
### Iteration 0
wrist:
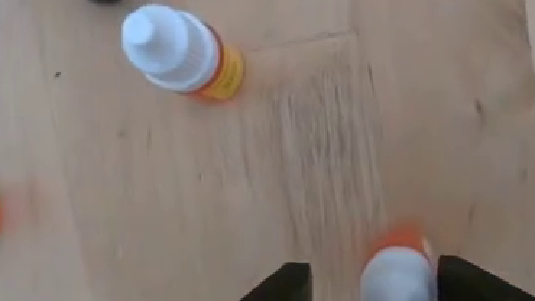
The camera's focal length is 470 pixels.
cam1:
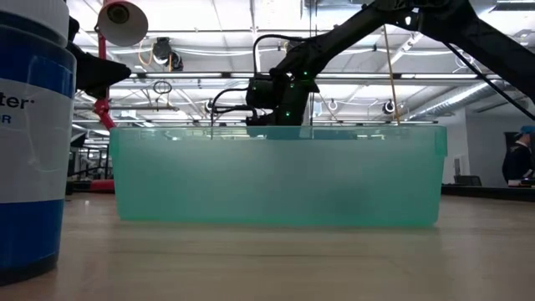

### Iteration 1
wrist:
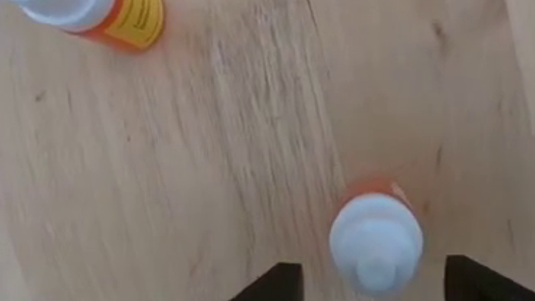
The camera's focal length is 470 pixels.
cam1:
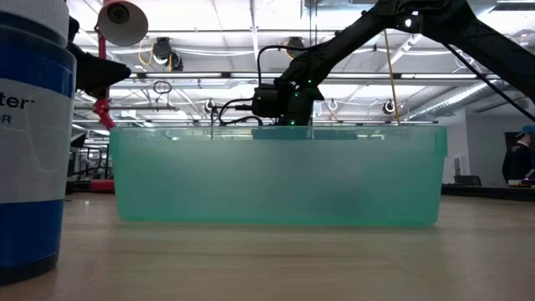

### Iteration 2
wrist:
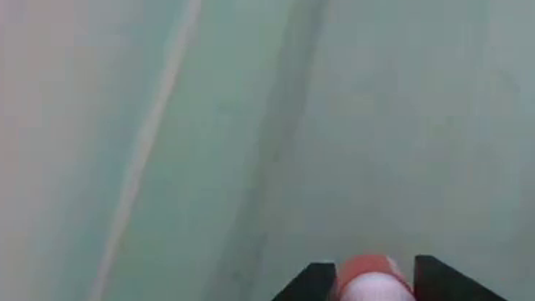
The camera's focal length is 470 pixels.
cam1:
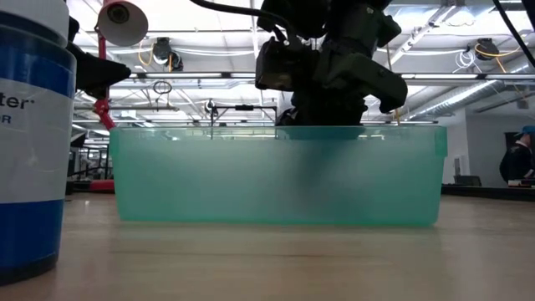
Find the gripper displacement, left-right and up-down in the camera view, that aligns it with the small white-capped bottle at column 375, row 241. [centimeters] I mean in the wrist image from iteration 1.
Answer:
left 0.3, then up 1.9
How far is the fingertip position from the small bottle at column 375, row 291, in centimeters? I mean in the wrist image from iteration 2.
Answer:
1.9
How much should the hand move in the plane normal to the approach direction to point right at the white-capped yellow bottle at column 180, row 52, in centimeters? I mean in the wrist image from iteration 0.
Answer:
left 4.1, then up 4.9
